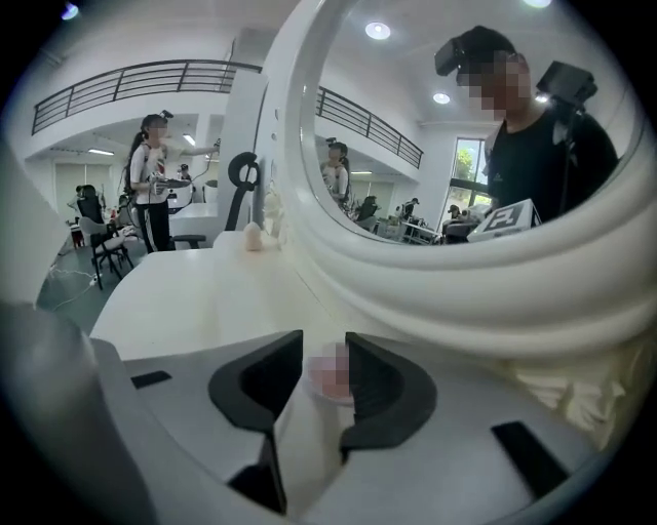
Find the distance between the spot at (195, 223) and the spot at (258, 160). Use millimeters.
661 millimetres
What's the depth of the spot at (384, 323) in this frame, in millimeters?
94 millimetres
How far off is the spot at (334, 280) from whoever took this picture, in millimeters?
137 millimetres
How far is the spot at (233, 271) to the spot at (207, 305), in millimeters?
83 millimetres
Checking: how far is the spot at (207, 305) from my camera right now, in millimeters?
159 millimetres
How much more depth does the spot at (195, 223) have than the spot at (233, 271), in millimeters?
691 millimetres
